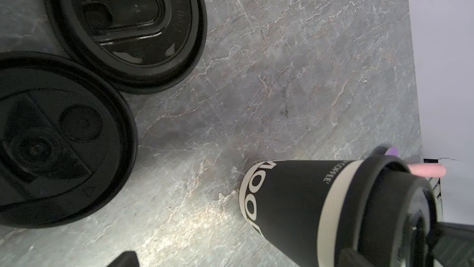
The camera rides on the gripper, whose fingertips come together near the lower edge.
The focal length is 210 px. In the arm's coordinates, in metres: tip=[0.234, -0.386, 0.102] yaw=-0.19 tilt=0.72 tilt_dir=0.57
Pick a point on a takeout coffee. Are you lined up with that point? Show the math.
Takeout coffee: at (289, 204)
Where the gripper would land if lowered vertically: (171, 212)
Error right in the picture ~ 0.056 m
Error up in the picture ~ 0.013 m
Picture right, in the arm's axes = (cos(yaw), sin(yaw)) = (cos(-0.19), sin(-0.19)) = (0.982, -0.189)
Picture up, in the arm's axes = (-sin(yaw), cos(yaw)) = (0.189, 0.982)
Move = error right * picture right + error up * picture up = 0.056 * (0.982, -0.189) + 0.013 * (0.189, 0.982) = (0.057, 0.002) m
New position = tip + move = (0.234, -0.386) + (0.057, 0.002) = (0.291, -0.384) m
Length of the move = sqrt(0.057**2 + 0.002**2) = 0.057 m
Lined up (within 0.02 m)? 0.057 >= 0.02, so no
